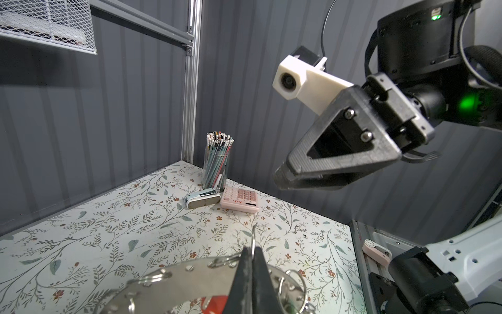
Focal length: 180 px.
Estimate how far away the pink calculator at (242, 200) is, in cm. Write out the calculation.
Physical size ≈ 11.7 cm
Endpoints: (222, 196), (257, 203)
Size in the image = √((257 − 222)² + (203 − 196)²) = 36 px
Depth = focal length × physical size ÷ size in the image = 180 × 11.7 ÷ 36 = 58.5 cm
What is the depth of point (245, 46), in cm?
61.4
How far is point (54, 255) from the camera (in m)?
0.340
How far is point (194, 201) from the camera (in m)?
0.521
